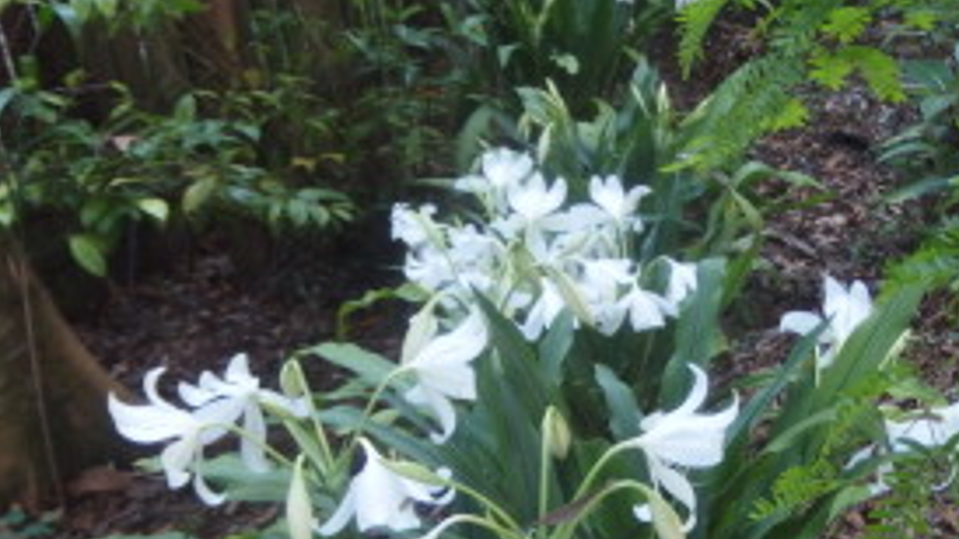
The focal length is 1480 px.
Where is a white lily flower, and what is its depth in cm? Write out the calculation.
Position in the image: (204, 421)
Opposite edges: (120, 432), (309, 407)
Apparent size = √((309 - 120)² + (432 - 407)²) = 191 px
Actual size ≈ 11.2 cm
Depth = focal length × actual size / apparent size = 1480 × 11.2 / 191 = 86.8 cm
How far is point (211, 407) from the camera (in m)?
0.87
